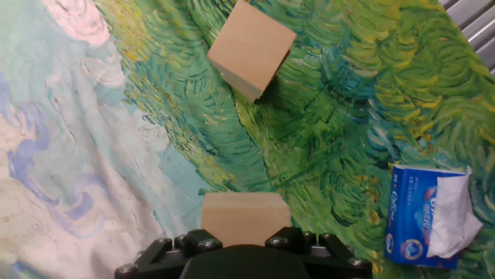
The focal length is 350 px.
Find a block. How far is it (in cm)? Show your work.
Pixel: (250, 49)
Edges: (219, 32), (277, 69)
Size in the image = sqrt((277 - 219)**2 + (69 - 32)**2) = 69 px
Actual size ~ 6.0 cm
Depth = focal length * actual size / size in the image = 350 * 6.0 / 69 = 30.4 cm
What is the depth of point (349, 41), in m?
0.543
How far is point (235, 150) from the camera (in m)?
0.546
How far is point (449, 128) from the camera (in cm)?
54.7
